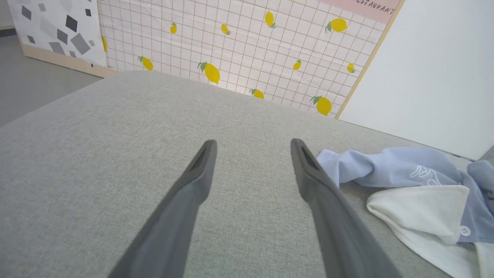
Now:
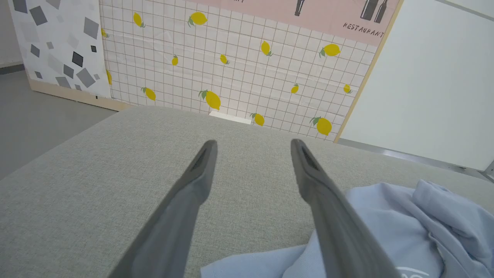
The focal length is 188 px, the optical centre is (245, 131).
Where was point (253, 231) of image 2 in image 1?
[247, 189]
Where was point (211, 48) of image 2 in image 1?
[212, 16]
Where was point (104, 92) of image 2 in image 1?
[99, 60]
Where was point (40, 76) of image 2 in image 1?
[33, 41]
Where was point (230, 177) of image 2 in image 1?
[227, 140]
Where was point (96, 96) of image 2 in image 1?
[91, 64]
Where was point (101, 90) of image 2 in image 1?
[96, 58]
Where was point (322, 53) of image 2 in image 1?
[328, 28]
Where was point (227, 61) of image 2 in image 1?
[229, 32]
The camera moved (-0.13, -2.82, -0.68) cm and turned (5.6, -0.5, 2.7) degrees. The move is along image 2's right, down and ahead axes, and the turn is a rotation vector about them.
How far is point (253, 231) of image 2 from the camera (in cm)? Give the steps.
Same point in image 1: (247, 189)
Lens distortion: small
Without the rotation = (247, 189) rotated by (-5.6, 0.5, -2.7) degrees = (252, 210)
Disparity in y = 210 - 231 = -21 px
Pixels from centre = 210 - 131 = 79 px
Depth = (focal length * move down - pixels from centre * move ahead) / disparity = (188 * (-2.82) - 79 * (-0.68)) / (-21) = (-530.16 - (-53.72)) / (-21) = -476.44 / (-21) = 22.7 cm
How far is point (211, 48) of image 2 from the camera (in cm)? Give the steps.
Same point in image 1: (212, 16)
Lens distortion: small
Without the rotation = (212, 16) rotated by (-5.6, 0.5, -2.7) degrees = (211, 42)
Disparity in y = 42 - 48 = -6 px, too small to triangulate
Depth by eye ~ 85.4 cm
